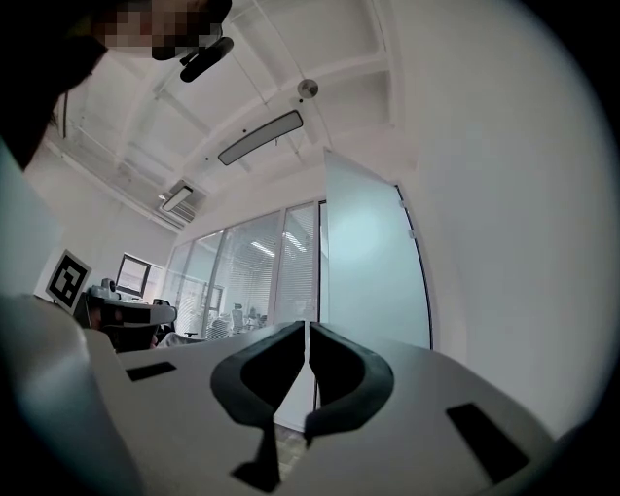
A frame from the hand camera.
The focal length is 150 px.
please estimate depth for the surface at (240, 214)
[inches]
About 84.8 inches

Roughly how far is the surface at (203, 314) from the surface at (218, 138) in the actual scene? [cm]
About 269.2 centimetres

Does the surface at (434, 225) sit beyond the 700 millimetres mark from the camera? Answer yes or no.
Yes

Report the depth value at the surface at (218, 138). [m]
About 1.801 metres

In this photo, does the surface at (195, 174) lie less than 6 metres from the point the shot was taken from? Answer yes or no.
Yes

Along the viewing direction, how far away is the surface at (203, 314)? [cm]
About 169.3 centimetres

